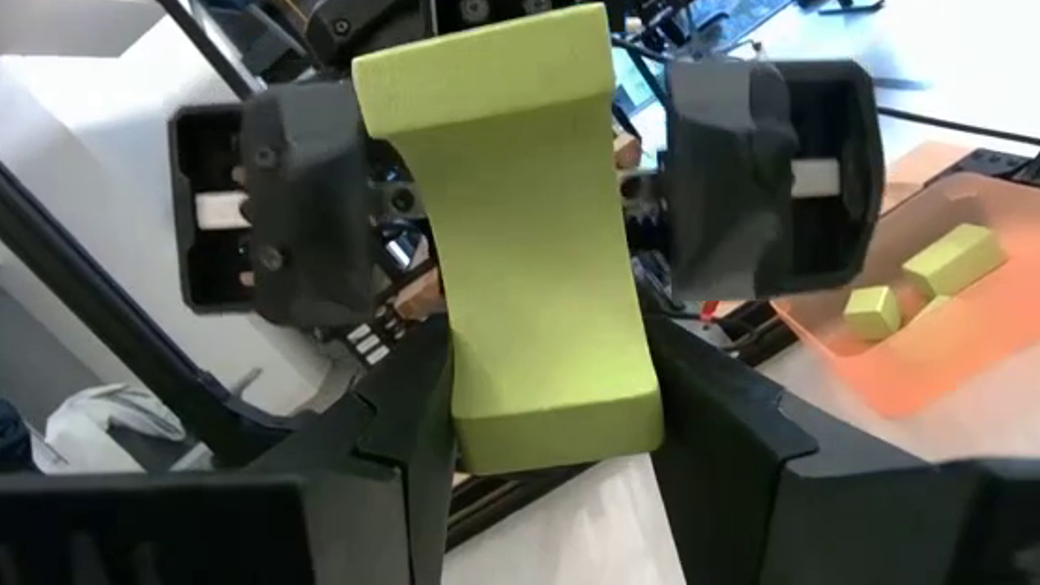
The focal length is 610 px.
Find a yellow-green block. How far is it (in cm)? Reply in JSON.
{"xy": [483, 98], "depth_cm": 8.9}
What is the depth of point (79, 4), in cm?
355.1
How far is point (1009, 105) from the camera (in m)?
2.100
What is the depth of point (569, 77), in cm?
8.9
